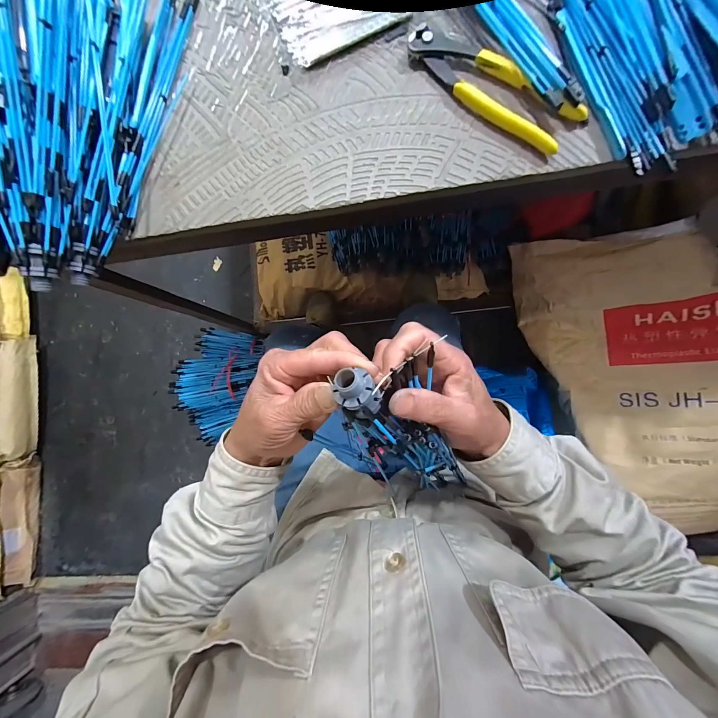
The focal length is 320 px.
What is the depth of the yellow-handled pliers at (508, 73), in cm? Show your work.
Edge pixels: (420, 24), (581, 122)
Real size parallel to the image plane ~ 16.7 cm
Size in the image = sqrt((581 - 420)**2 + (122 - 24)**2) = 188 px
Distance from the camera = focal length * real size / size in the image = 320 * 16.7 / 188 = 28.4 cm
